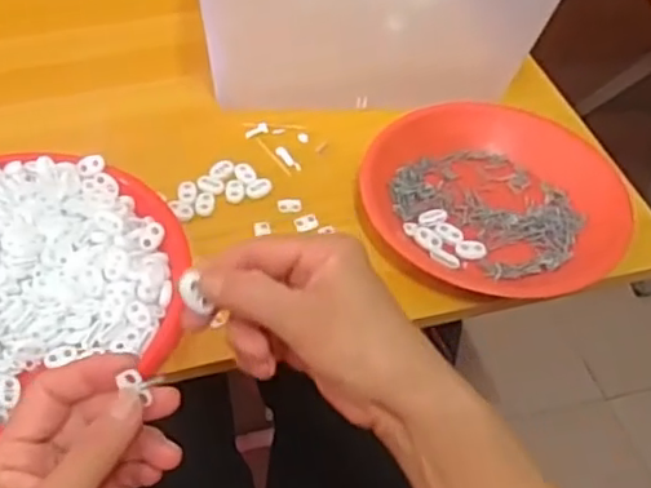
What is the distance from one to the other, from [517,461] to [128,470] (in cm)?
17.8

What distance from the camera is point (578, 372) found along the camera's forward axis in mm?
1135

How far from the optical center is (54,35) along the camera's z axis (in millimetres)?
693

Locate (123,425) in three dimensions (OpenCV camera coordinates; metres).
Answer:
(-0.087, 0.078, 0.315)

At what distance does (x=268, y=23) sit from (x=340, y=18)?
7.2 centimetres

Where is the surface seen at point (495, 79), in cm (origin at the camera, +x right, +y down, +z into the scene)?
(14.2, -14.2, 70.9)

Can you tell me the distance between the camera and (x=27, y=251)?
1.653ft

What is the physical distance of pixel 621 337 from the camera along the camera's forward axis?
1151mm

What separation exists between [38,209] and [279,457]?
280 millimetres

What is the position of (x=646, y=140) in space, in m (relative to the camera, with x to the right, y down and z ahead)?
(0.437, -0.141, 1.158)

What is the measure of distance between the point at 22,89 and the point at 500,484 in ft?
1.79

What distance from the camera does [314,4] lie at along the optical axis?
2.553 feet

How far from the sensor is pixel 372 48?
781 mm

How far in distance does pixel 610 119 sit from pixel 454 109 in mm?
649

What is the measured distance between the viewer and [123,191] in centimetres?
56.5

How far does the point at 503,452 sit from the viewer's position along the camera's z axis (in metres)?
0.36

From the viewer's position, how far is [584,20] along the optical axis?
110.7cm
